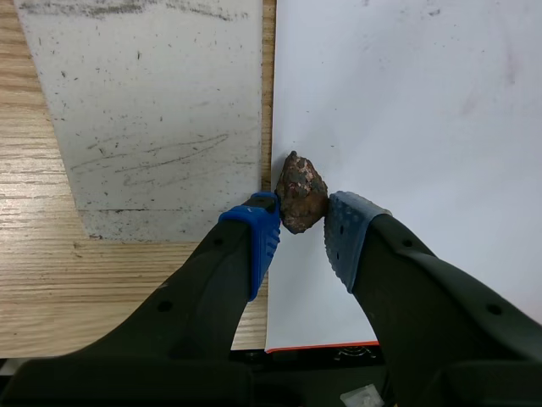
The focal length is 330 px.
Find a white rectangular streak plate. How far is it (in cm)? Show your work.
Position in the image: (151, 82)
Endpoints: (52, 120), (260, 120)
Apparent size = 260 - 52 = 208 px
Physical size: about 5.8 cm
Depth = focal length * physical size / apparent size = 330 * 5.8 / 208 = 9.2 cm
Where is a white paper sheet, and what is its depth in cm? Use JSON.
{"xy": [409, 99], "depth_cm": 10.7}
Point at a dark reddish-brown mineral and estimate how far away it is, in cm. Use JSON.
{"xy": [301, 190], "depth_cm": 12.7}
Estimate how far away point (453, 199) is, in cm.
12.8
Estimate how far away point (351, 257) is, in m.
0.12
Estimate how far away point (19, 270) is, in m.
0.13
